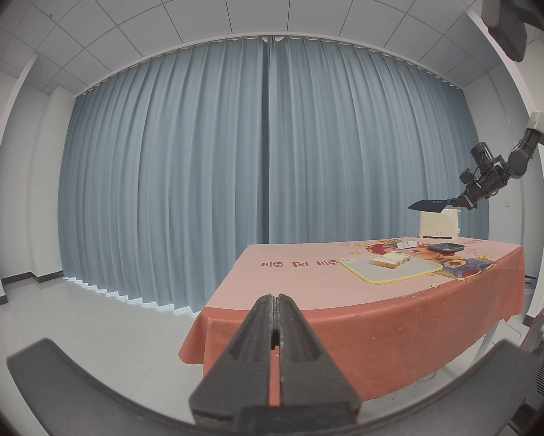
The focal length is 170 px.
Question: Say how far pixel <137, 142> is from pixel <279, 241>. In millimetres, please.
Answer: About 1663 mm.

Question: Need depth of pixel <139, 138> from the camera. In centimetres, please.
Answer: It's about 125.5 cm away.

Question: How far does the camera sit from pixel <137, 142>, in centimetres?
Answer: It's about 125.9 cm away.

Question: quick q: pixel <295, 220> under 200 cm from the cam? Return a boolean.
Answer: true

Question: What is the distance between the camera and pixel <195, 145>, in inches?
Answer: 50.0 in, roughly.

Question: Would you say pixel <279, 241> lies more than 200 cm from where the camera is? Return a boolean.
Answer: false

